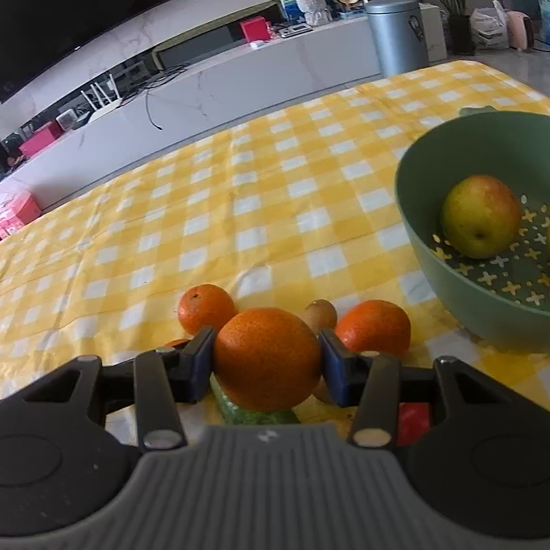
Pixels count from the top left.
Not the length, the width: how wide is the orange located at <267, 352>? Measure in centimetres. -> Something like 3.6 centimetres.
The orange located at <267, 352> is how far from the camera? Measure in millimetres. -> Its depth is about 112 millimetres.
